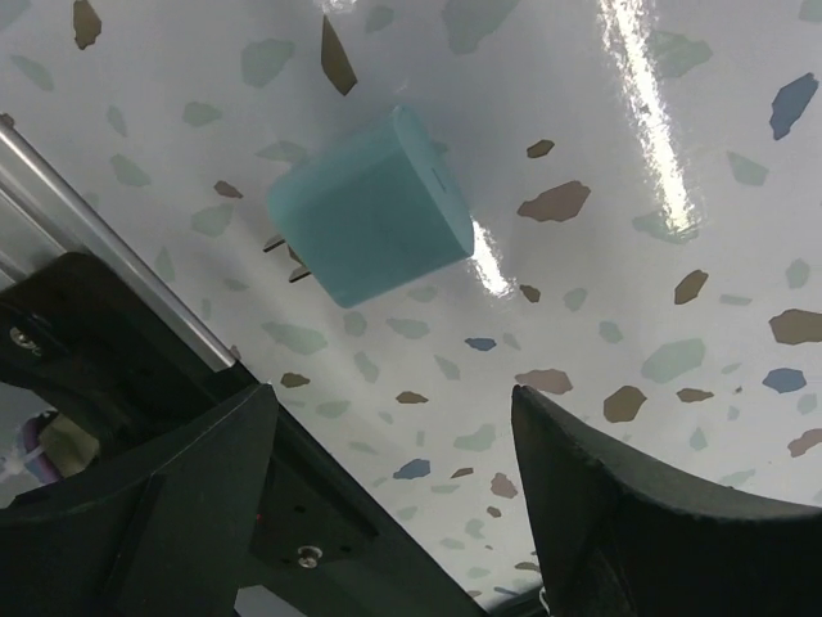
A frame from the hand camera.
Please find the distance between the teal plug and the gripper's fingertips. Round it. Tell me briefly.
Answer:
The fingertips are 0.06 m from the teal plug.
